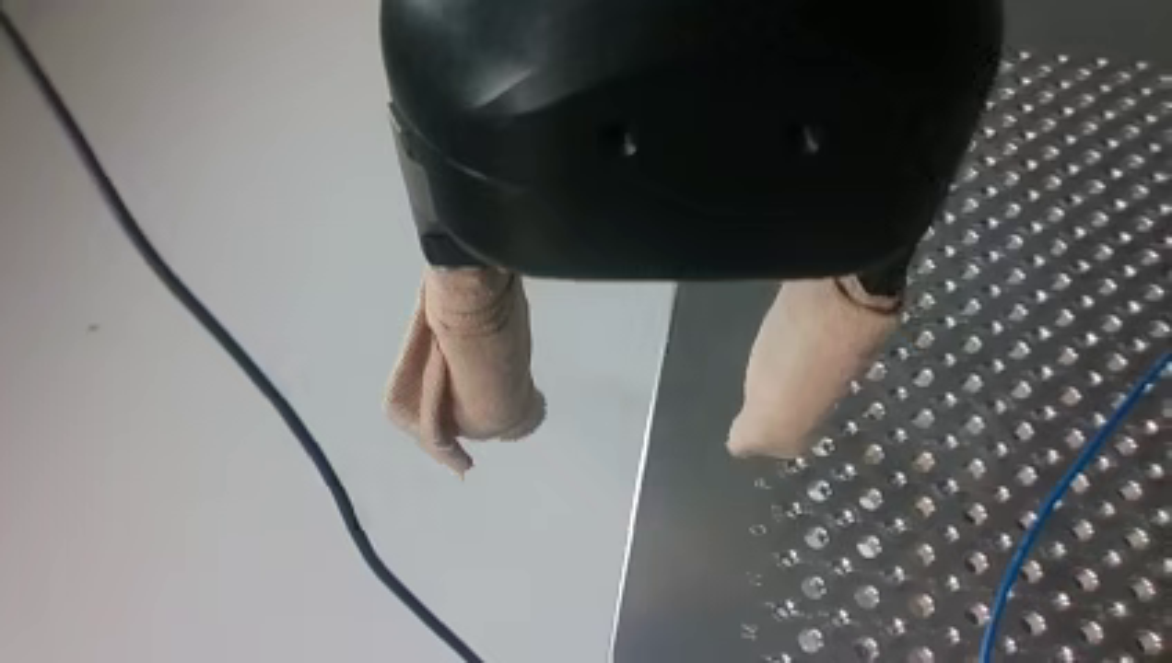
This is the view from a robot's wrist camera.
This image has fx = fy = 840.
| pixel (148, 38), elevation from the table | 0.000m |
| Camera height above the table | 0.341m |
